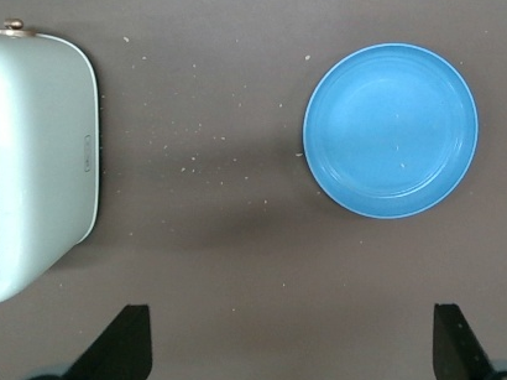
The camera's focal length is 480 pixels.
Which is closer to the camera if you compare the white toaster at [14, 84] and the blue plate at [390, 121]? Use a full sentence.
Between the white toaster at [14, 84] and the blue plate at [390, 121], the lens is nearest to the white toaster.
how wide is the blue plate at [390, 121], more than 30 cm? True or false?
False.
